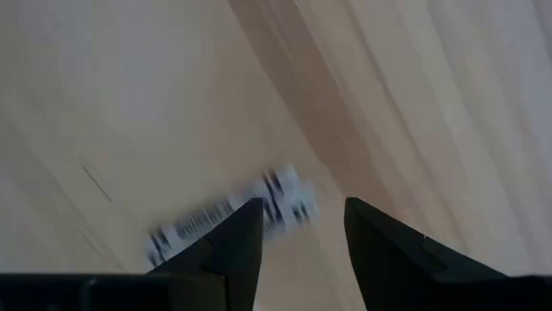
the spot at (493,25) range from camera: 6.3 inches
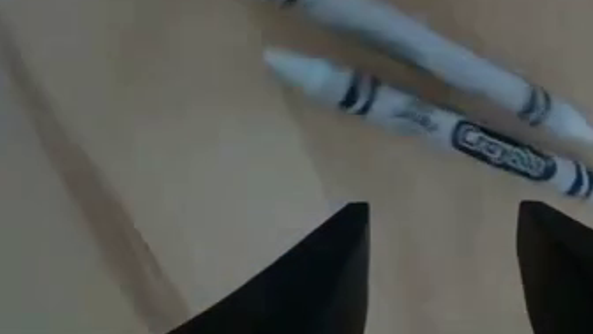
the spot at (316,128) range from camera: 5.1 inches
